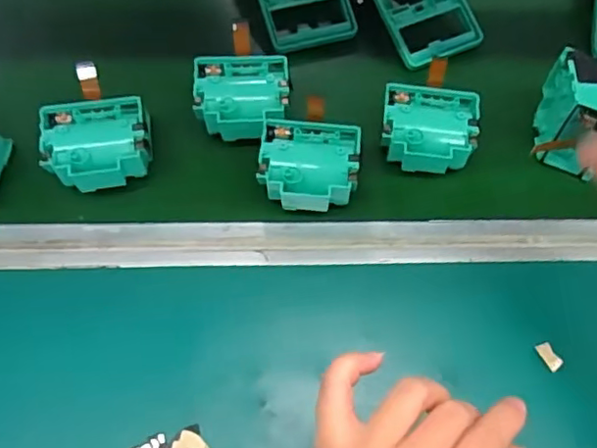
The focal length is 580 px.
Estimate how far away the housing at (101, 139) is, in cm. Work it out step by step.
Endpoints: (38, 145), (152, 145)
Actual size ≈ 8.7 cm
Size in the image = 152 - 38 = 114 px
Distance = focal length * actual size / size in the image = 580 * 8.7 / 114 = 44.3 cm
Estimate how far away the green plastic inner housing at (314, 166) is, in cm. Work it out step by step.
Endpoints: (258, 166), (359, 166)
Actual size ≈ 7.8 cm
Size in the image = 359 - 258 = 101 px
Distance = focal length * actual size / size in the image = 580 * 7.8 / 101 = 44.8 cm
